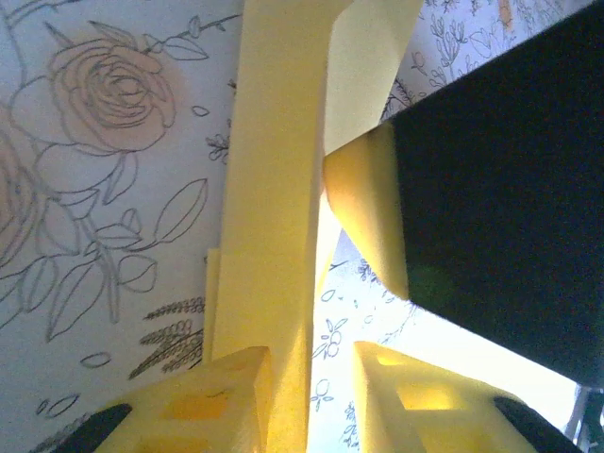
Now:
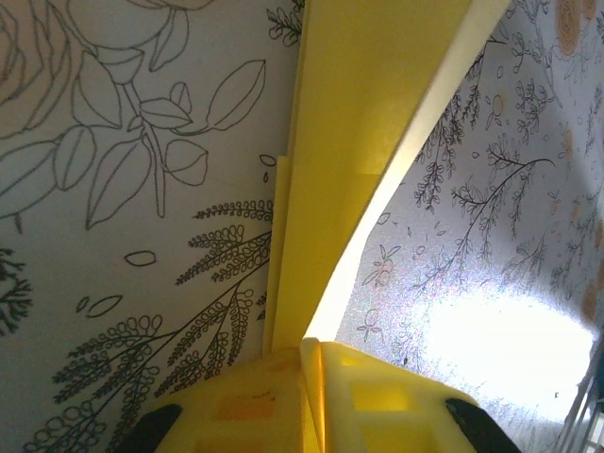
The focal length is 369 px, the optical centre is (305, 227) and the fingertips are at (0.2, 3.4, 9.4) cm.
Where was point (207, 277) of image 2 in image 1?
[157, 369]
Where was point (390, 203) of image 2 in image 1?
[334, 281]
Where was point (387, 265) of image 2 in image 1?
[335, 337]
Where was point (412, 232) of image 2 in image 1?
[359, 304]
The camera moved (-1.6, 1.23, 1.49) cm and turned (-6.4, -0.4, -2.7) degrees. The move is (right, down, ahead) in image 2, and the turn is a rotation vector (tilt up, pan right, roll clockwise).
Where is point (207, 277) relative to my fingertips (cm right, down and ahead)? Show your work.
Match in image 1: (157, 369)
Lens distortion: small
Corrected for the turn = (157, 369) rotated by (6.4, 0.4, 2.7) degrees = (160, 316)
Shift in x = 160 - 207 = -47 px
Pixels from centre = 160 - 305 = -145 px
Depth = (focal length * move right - pixels from centre * move ahead) / shift = (369 * (-1.6) - (-145) * 1.49) / (-47) = (-590.4 - (-216.05)) / (-47) = -374.35 / (-47) = 8.0 cm
Right of the camera = (x - centre x) * depth / focal length = (207 - 305) * 8.0 / 369 = -2.1 cm
Down from the camera = (y - centre y) * depth / focal length = (277 - 227) * 8.0 / 369 = 1.1 cm
From the fingertips = (right, down, depth) - fingertips = (-2.1, 1.1, 8.0) - (0.2, 3.4, 9.4) = (-2.3, -2.3, -1.4) cm
Between the fingers? no
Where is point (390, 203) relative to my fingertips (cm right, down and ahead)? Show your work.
Match in image 1: (334, 281)
Lens distortion: small
Corrected for the turn = (334, 281) rotated by (6.4, 0.4, 2.7) degrees = (335, 241)
Shift in x = 335 - 390 = -55 px
Pixels from centre = 335 - 305 = 30 px
Depth = (focal length * move right - pixels from centre * move ahead) / shift = (369 * (-1.6) - 30 * 1.49) / (-55) = (-590.4 - 44.7) / (-55) = -635.1 / (-55) = 11.5 cm
Right of the camera = (x - centre x) * depth / focal length = (390 - 305) * 11.5 / 369 = 2.6 cm
Down from the camera = (y - centre y) * depth / focal length = (203 - 227) * 11.5 / 369 = -0.7 cm
From the fingertips = (right, down, depth) - fingertips = (2.6, -0.7, 11.5) - (0.2, 3.4, 9.4) = (2.4, -4.1, 2.1) cm
Between the fingers? no
